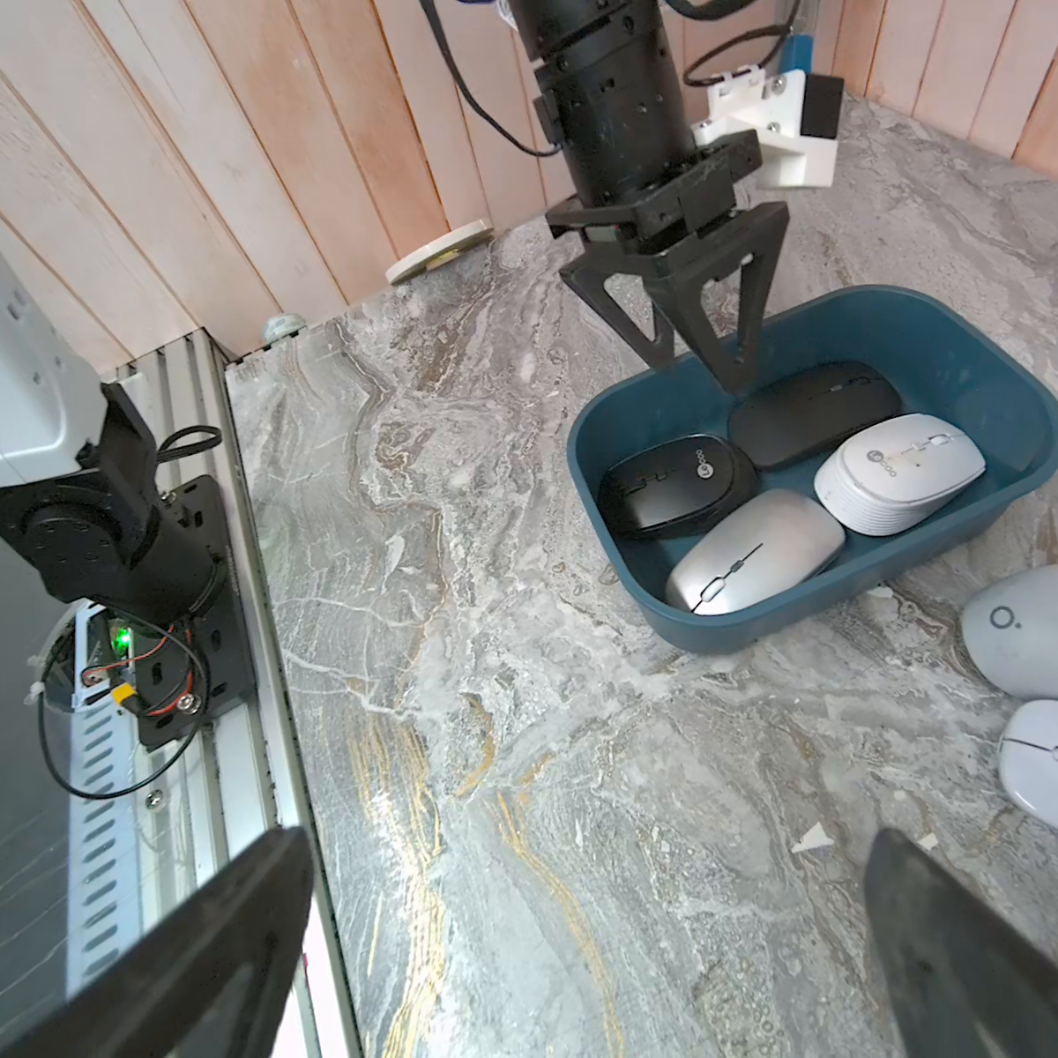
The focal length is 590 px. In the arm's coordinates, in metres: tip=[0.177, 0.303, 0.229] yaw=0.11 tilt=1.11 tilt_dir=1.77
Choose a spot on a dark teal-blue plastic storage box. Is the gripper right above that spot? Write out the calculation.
Dark teal-blue plastic storage box: pixel (772, 619)
Where the gripper would land: (675, 946)
Offset right in the image ≈ 0.061 m
Offset up in the image ≈ 0.127 m
Image right, in the arm's axes = (cos(yaw), sin(yaw)) = (cos(0.11), sin(0.11)) = (0.994, 0.110)
Image up, in the arm's axes = (-sin(yaw), cos(yaw)) = (-0.110, 0.994)
Move = offset right · image right + offset up · image up = 0.061 · (0.994, 0.110) + 0.127 · (-0.110, 0.994) = (0.047, 0.133) m
Target = tip + move = (0.177, 0.303) + (0.047, 0.133) = (0.224, 0.436) m
Distance to move = √(0.047² + 0.133²) = 0.141 m
Lined up (within 0.02 m)? 0.141 ≥ 0.02, so no
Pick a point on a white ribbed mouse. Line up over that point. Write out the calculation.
White ribbed mouse: pixel (902, 468)
Where the gripper would land: (675, 946)
Offset right in the image ≈ 0.147 m
Offset up in the image ≈ 0.210 m
Image right, in the arm's axes = (cos(yaw), sin(yaw)) = (cos(0.11), sin(0.11)) = (0.994, 0.110)
Image up, in the arm's axes = (-sin(yaw), cos(yaw)) = (-0.110, 0.994)
Move = offset right · image right + offset up · image up = 0.147 · (0.994, 0.110) + 0.210 · (-0.110, 0.994) = (0.123, 0.225) m
Target = tip + move = (0.177, 0.303) + (0.123, 0.225) = (0.300, 0.528) m
Distance to move = √(0.123² + 0.225²) = 0.256 m
Lined up before the move (within 0.02 m)? 0.256 ≥ 0.02, so no
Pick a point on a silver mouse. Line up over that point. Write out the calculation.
Silver mouse: pixel (760, 548)
Where the gripper would land: (675, 946)
Offset right in the image ≈ 0.062 m
Offset up in the image ≈ 0.172 m
Image right, in the arm's axes = (cos(yaw), sin(yaw)) = (cos(0.11), sin(0.11)) = (0.994, 0.110)
Image up, in the arm's axes = (-sin(yaw), cos(yaw)) = (-0.110, 0.994)
Move = offset right · image right + offset up · image up = 0.062 · (0.994, 0.110) + 0.172 · (-0.110, 0.994) = (0.043, 0.178) m
Target = tip + move = (0.177, 0.303) + (0.043, 0.178) = (0.220, 0.481) m
Distance to move = √(0.043² + 0.178²) = 0.183 m
Lined up before the move (within 0.02 m)? 0.183 ≥ 0.02, so no
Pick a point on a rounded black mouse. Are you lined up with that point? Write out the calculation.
Rounded black mouse: pixel (677, 487)
Where the gripper would land: (675, 946)
Offset right in the image ≈ 0.020 m
Offset up in the image ≈ 0.218 m
Image right, in the arm's axes = (cos(yaw), sin(yaw)) = (cos(0.11), sin(0.11)) = (0.994, 0.110)
Image up, in the arm's axes = (-sin(yaw), cos(yaw)) = (-0.110, 0.994)
Move = offset right · image right + offset up · image up = 0.020 · (0.994, 0.110) + 0.218 · (-0.110, 0.994) = (-0.004, 0.219) m
Target = tip + move = (0.177, 0.303) + (-0.004, 0.219) = (0.173, 0.522) m
Distance to move = √((-0.004)² + 0.219²) = 0.219 m
Lined up (within 0.02 m)? 0.219 ≥ 0.02, so no
